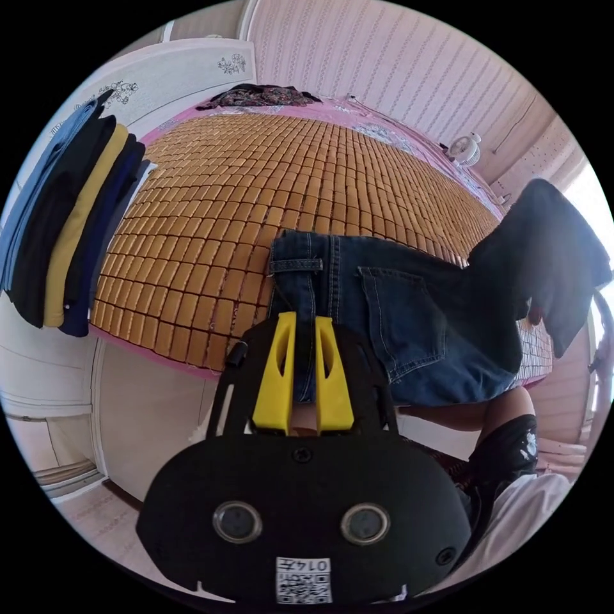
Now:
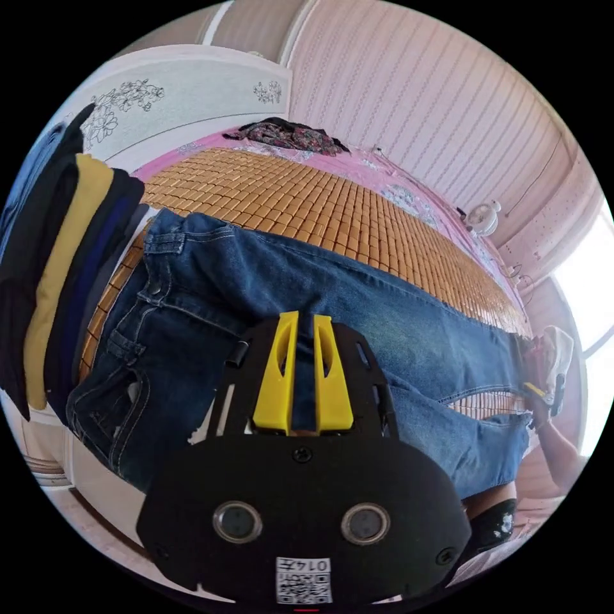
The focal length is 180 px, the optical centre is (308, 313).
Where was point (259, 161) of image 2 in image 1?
[234, 119]
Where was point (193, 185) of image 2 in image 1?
[181, 145]
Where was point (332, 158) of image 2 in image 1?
[303, 108]
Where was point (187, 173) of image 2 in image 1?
[172, 139]
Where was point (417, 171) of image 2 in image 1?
[395, 113]
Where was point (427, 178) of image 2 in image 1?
[406, 119]
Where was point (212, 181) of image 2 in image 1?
[196, 139]
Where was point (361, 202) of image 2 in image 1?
[330, 134]
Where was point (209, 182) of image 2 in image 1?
[194, 140]
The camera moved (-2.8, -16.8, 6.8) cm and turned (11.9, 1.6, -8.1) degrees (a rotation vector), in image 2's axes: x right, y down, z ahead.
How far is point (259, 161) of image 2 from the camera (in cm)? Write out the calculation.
In image 1: (234, 119)
Lens distortion: too large to triangulate
Depth ≈ 55.0 cm
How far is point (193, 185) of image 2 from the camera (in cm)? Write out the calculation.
In image 1: (181, 145)
Lens distortion: too large to triangulate
Depth ≈ 38.2 cm
